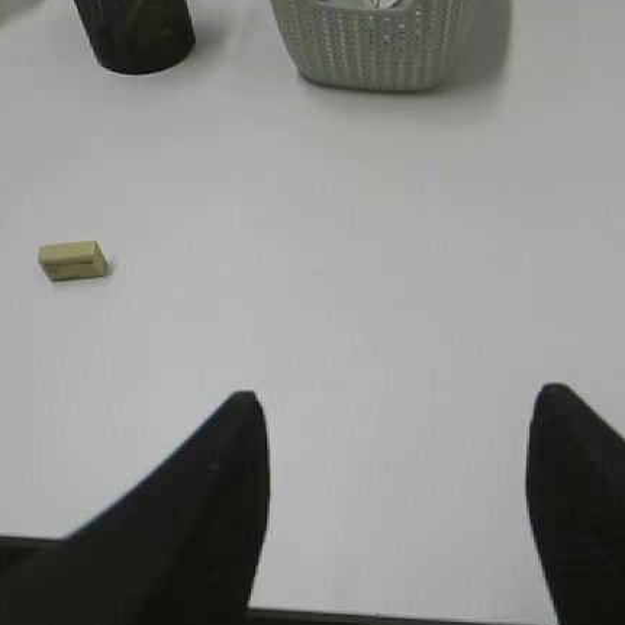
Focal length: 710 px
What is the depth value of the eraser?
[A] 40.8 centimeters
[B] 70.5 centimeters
A
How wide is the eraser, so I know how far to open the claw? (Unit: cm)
2.3 centimeters
